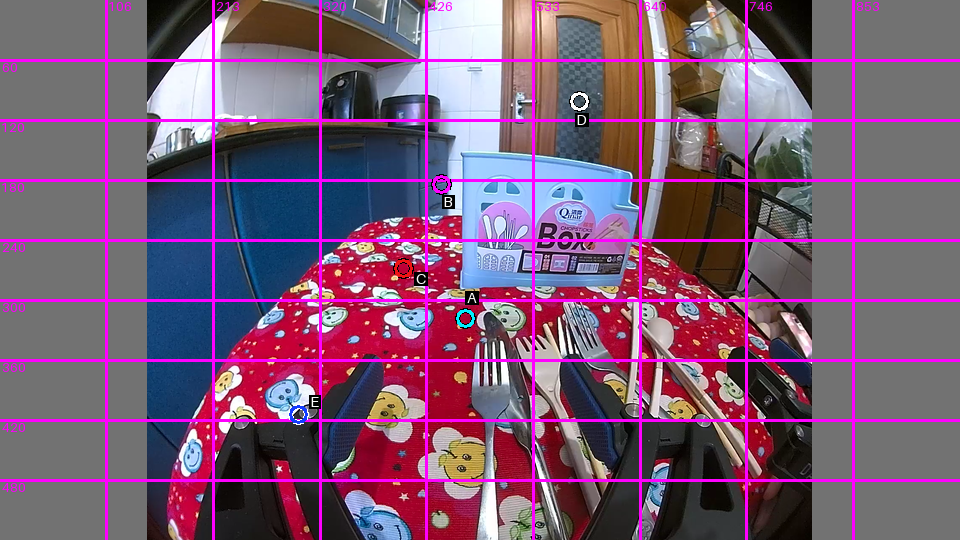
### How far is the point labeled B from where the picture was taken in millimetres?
1388

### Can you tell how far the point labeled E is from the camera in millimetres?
59

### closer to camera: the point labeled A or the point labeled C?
point labeled A

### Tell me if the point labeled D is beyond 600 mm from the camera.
Yes.

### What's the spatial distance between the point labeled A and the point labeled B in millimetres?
1303

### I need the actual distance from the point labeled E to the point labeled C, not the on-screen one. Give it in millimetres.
264

